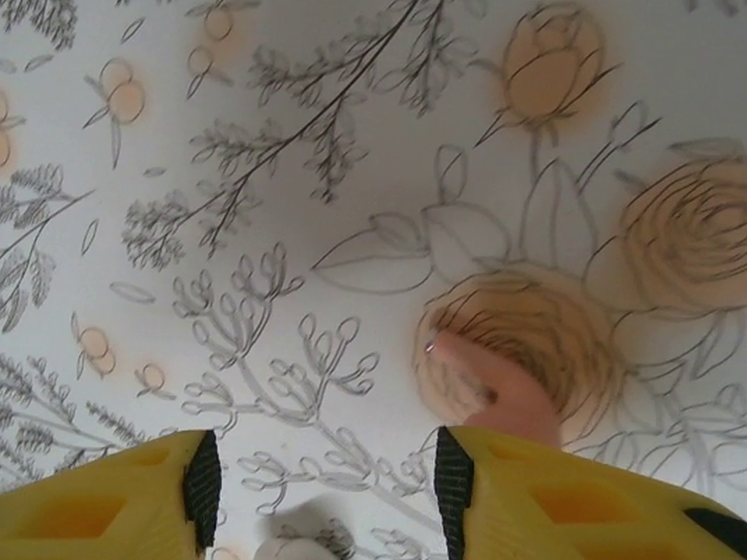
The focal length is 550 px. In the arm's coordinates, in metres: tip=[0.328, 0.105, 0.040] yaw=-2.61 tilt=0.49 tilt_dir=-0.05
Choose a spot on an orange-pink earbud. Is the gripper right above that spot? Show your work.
Orange-pink earbud: pixel (485, 393)
Where the gripper would land: (379, 387)
Gap right in the picture ~ 0.023 m
Gap up in the picture ~ 0.003 m
Picture right, in the arm's axes = (cos(yaw), sin(yaw)) = (cos(-2.61), sin(-2.61)) = (-0.862, -0.507)
Picture up, in the arm's axes = (-sin(yaw), cos(yaw)) = (0.507, -0.862)
Move = gap right * picture right + gap up * picture up = 0.023 * (-0.862, -0.507) + 0.003 * (0.507, -0.862) = (-0.018, -0.014) m
New position = tip + move = (0.328, 0.105) + (-0.018, -0.014) = (0.310, 0.091) m
Length of the move = sqrt((-0.018)**2 + (-0.014)**2) = 0.023 m
Lined up (within 0.02 m)? 0.023 >= 0.02, so no
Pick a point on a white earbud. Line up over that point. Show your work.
White earbud: pixel (287, 557)
Where the gripper would land: (379, 387)
Gap right in the picture ~ -0.022 m
Gap up in the picture ~ -0.045 m
Picture right, in the arm's axes = (cos(yaw), sin(yaw)) = (cos(-2.61), sin(-2.61)) = (-0.862, -0.507)
Picture up, in the arm's axes = (-sin(yaw), cos(yaw)) = (0.507, -0.862)
Move = gap right * picture right + gap up * picture up = -0.022 * (-0.862, -0.507) + (-0.045) * (0.507, -0.862) = (-0.004, 0.050) m
New position = tip + move = (0.328, 0.105) + (-0.004, 0.050) = (0.324, 0.155) m
Length of the move = sqrt((-0.004)**2 + 0.050**2) = 0.050 m
Already lined up (within 0.02 m)? 0.050 >= 0.02, so no
